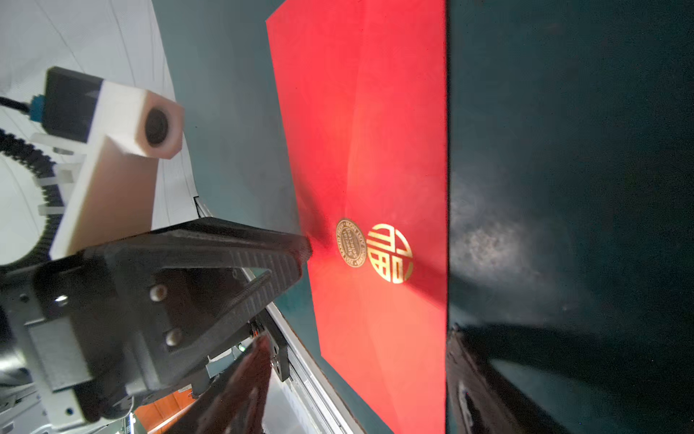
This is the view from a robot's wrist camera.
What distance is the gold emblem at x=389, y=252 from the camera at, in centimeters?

11.0 cm

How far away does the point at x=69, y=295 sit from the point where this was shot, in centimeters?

9.1 cm

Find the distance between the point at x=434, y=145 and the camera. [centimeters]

8.1 cm

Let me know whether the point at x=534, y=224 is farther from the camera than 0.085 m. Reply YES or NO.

NO

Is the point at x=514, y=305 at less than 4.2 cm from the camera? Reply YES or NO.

NO

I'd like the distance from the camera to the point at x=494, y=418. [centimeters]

6.9 cm

